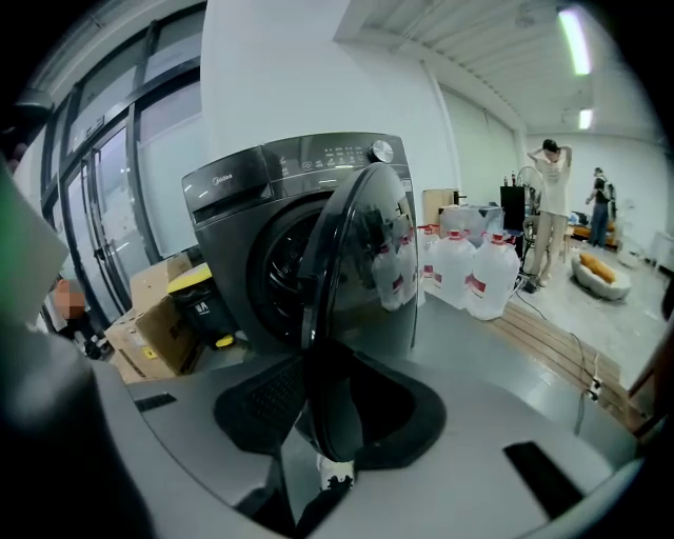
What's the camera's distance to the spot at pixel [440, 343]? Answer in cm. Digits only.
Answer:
63.8
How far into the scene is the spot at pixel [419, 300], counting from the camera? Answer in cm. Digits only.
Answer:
89.6
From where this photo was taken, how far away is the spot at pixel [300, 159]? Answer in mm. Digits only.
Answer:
289
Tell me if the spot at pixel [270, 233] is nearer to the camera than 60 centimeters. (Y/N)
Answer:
Y.
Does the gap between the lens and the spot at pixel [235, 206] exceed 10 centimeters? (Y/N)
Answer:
Y.
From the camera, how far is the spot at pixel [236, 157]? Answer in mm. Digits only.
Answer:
254
